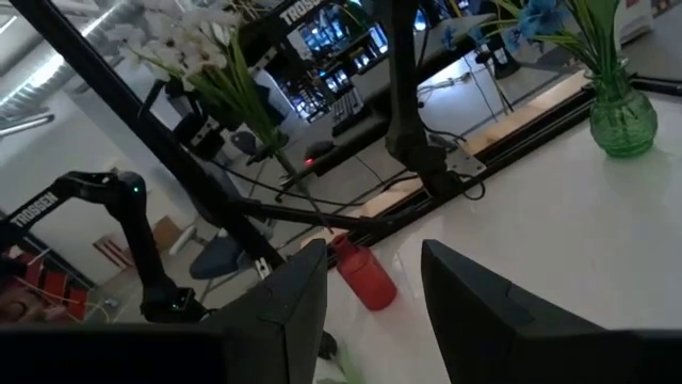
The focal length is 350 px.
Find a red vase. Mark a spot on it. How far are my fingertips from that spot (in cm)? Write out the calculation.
Where the fingertips would meet: at (377, 253), depth ≈ 10.9 cm
Red vase: at (366, 280), depth ≈ 50.9 cm
Forward = object depth - fingertip depth = 50.9 - 10.9 = 40.0 cm
Right of the fingertips ≈ 2.3 cm
Down from the fingertips ≈ 10.7 cm
Distance = sqrt(forward^2 + right^2 + down^2) = sqrt(40.0^2 + 2.3^2 + 10.7^2) = 41.5 cm
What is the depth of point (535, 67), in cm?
299.4
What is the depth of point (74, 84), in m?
4.081
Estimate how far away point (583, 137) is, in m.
0.578
